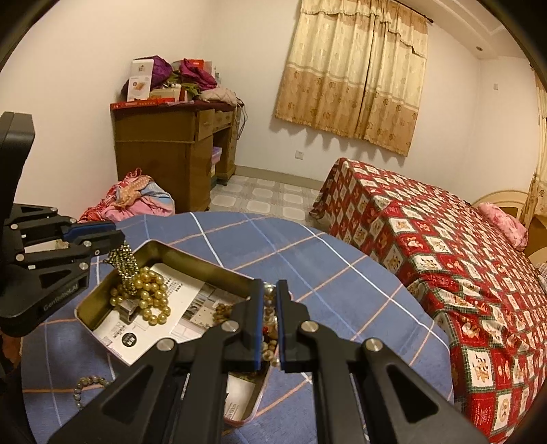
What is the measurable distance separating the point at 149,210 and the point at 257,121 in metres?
1.50

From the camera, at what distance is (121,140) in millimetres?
974

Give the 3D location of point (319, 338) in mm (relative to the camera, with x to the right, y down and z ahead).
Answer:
(19, 38, 66)

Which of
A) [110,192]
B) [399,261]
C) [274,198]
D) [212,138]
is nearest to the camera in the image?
[399,261]

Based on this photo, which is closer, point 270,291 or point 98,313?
point 270,291

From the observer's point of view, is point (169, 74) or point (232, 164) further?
point (232, 164)

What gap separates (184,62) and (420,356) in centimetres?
185.5

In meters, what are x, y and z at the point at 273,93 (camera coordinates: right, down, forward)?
(0.064, -1.398, 1.763)

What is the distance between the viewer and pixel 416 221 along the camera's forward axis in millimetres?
568

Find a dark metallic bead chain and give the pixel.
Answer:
(125, 265)

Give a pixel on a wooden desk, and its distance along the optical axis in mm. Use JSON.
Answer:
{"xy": [164, 150], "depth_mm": 1013}

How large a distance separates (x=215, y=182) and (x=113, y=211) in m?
1.20

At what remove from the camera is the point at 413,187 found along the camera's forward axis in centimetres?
105.0

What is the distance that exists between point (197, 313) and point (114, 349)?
0.11 m

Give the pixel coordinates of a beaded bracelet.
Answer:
[85,383]

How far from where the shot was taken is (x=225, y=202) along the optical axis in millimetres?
1725

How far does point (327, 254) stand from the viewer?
0.35m

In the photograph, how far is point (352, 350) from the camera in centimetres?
6.3

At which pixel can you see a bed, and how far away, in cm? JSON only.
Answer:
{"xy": [444, 239], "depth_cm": 48.5}

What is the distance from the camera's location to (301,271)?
12.41 inches

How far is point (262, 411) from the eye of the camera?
0.478 feet
